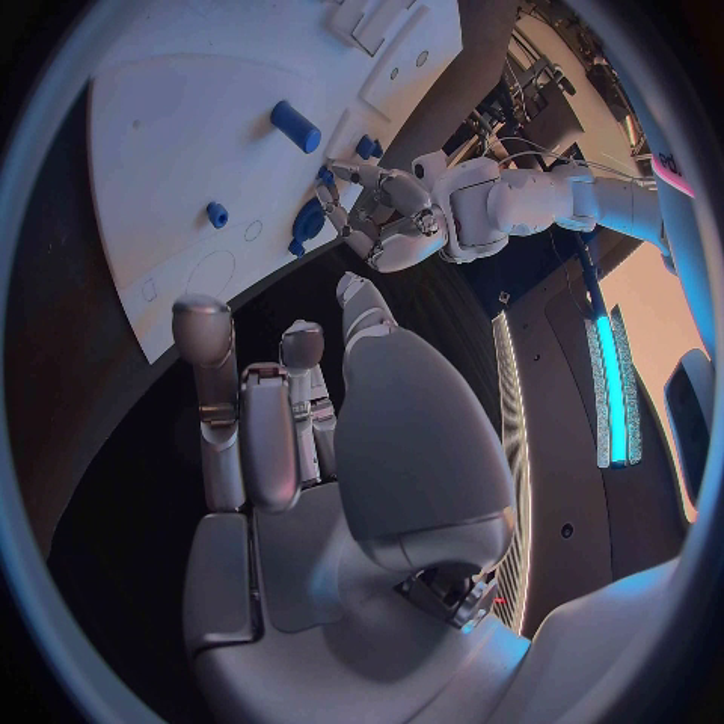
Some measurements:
distance from camera to the point at [450, 343] (metres):
1.57
depth at the point at [242, 237] (metres):
0.18
point-to-point distance the point at [242, 237]–the point at [450, 343] (metres):
1.65
closer to camera (the point at [501, 401] vs the point at [193, 201]):
point at [193, 201]
estimated depth of the point at [288, 248] (metres):
0.28
